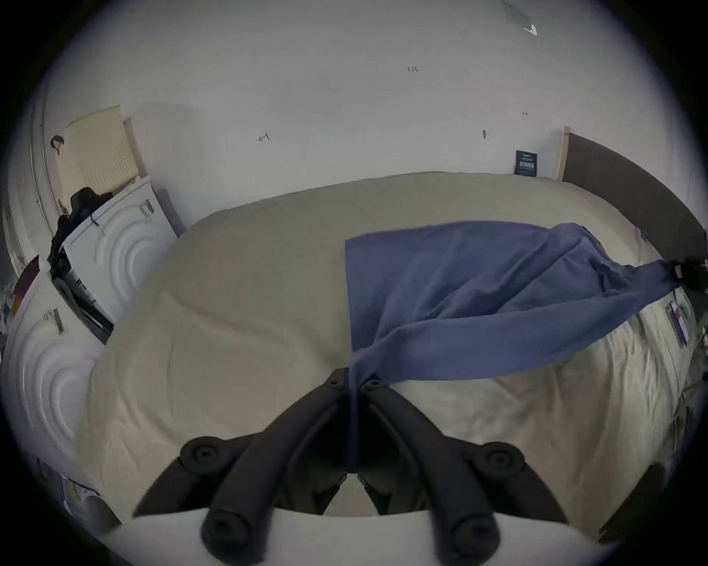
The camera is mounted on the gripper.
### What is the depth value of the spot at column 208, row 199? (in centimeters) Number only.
82.9

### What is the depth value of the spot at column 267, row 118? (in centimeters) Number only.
62.7

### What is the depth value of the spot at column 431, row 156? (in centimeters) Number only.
77.9

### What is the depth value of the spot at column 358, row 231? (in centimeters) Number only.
45.0

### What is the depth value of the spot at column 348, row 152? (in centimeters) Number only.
76.3

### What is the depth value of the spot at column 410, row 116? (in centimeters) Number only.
66.2

